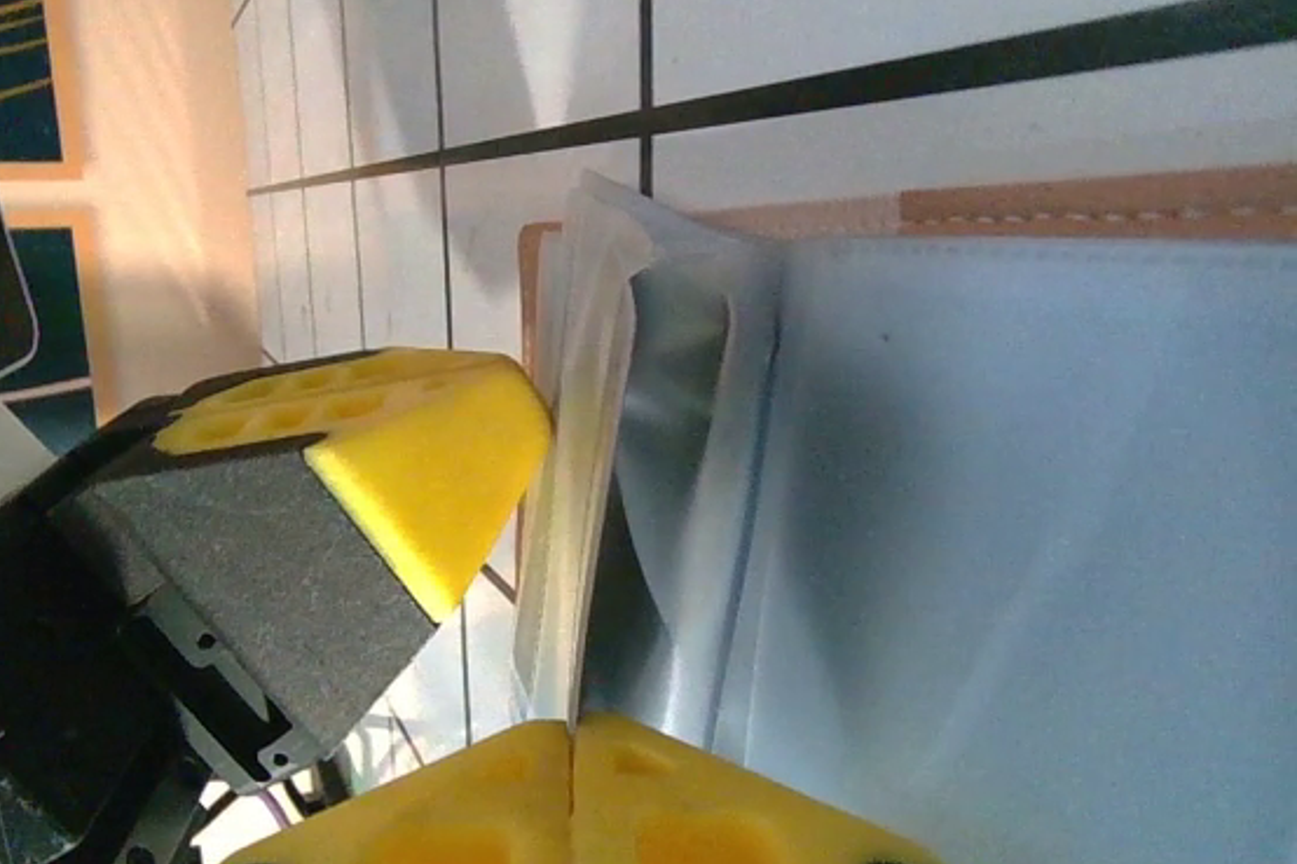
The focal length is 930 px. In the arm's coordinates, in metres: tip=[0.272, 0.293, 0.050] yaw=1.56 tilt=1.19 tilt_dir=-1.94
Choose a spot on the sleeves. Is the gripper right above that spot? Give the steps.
Sleeves: at (970, 511)
Going straight down, the gripper lands at: (860, 699)
Offset right in the image ≈ 0.015 m
Offset up in the image ≈ 0.026 m
Image right, in the arm's axes = (cos(yaw), sin(yaw)) = (cos(1.56), sin(1.56)) = (0.011, 1.000)
Image up, in the arm's axes = (-sin(yaw), cos(yaw)) = (-1.000, 0.011)
Move = offset right · image right + offset up · image up = 0.015 · (0.011, 1.000) + 0.026 · (-1.000, 0.011) = (-0.026, 0.015) m
New position = tip + move = (0.272, 0.293) + (-0.026, 0.015) = (0.246, 0.308) m
Length of the move = √((-0.026)² + 0.015²) = 0.030 m
Lined up (within 0.02 m)? 0.030 ≥ 0.02, so no
